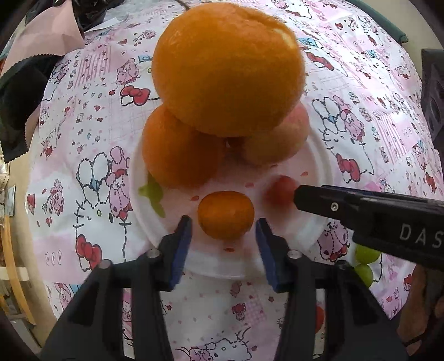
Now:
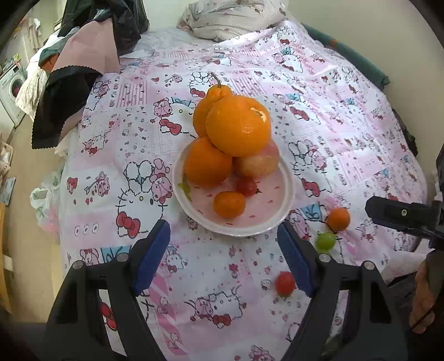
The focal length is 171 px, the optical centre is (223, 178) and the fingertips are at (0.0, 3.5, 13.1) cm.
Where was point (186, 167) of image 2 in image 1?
[146, 160]
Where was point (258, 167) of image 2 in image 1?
[277, 142]
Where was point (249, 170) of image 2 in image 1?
[260, 148]
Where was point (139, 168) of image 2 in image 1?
[93, 166]
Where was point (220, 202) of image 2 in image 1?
[209, 214]
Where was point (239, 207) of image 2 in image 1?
[242, 218]
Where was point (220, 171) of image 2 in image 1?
[198, 160]
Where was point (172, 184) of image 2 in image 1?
[130, 190]
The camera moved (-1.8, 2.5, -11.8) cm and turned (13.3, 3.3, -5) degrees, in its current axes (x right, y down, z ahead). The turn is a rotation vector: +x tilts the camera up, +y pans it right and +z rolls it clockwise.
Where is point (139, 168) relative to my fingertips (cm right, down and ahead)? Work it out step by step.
Match in image 1: (93, 166)
Lens distortion: too large to triangulate
Depth by eye ≈ 26.7 cm
Right of the camera ≈ -14.2 cm
Down from the camera ≈ -1.7 cm
From the fingertips = (right, down, depth) - fingertips = (-14.2, -1.7, 26.7) - (0.0, 3.5, 13.1) = (-14.2, -5.2, 13.6) cm
Between the fingers? no
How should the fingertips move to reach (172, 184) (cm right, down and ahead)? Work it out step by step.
Match in image 1: (130, 190)
Lens distortion: too large to triangulate
Depth by eye ≈ 24.1 cm
Right of the camera = (x - centre x) · depth / focal length = (172 - 223) · 24.1 / 171 = -7.2 cm
Down from the camera = (y - centre y) · depth / focal length = (184 - 178) · 24.1 / 171 = 0.8 cm
From the fingertips = (right, down, depth) - fingertips = (-7.2, 0.8, 24.1) - (0.0, 3.5, 13.1) = (-7.2, -2.7, 11.0) cm
Between the fingers? no
